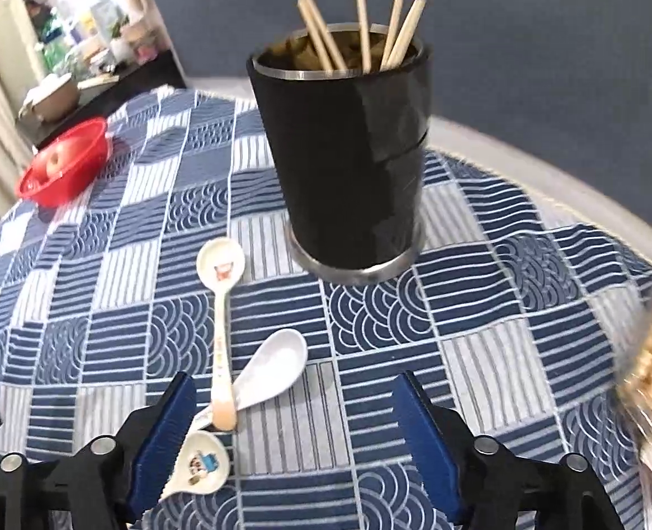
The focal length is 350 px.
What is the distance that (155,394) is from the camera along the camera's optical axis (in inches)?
8.65

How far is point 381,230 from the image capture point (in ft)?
0.740

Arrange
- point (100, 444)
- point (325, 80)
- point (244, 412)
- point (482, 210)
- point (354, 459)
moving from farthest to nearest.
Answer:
point (482, 210), point (244, 412), point (354, 459), point (325, 80), point (100, 444)

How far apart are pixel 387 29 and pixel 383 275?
0.177m

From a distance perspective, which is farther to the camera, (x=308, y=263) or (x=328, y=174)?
(x=308, y=263)

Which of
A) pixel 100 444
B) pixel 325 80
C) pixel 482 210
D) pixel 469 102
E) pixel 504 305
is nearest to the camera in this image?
pixel 100 444

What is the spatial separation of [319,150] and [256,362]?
0.136 metres

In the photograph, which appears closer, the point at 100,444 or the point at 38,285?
the point at 100,444

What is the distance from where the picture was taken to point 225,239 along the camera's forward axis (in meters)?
0.279

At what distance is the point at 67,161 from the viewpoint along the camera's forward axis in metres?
0.357

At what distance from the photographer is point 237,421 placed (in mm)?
205

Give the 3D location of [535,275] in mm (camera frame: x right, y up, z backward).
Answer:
(173, -5, -246)

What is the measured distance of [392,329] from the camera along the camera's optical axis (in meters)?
0.235

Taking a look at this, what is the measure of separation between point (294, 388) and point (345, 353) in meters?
0.042

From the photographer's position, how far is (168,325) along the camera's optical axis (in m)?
0.255

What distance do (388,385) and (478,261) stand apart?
0.413 feet

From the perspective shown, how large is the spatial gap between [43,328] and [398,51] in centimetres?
39.9

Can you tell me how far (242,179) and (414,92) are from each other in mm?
238

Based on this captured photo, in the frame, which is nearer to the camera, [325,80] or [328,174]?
[325,80]

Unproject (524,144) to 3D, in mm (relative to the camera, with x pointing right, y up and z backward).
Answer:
(221, 134, -318)

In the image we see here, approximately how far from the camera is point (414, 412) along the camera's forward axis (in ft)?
0.310

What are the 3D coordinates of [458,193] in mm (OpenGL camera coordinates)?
(127, 69, -306)

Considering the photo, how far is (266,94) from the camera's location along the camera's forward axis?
6.49 inches
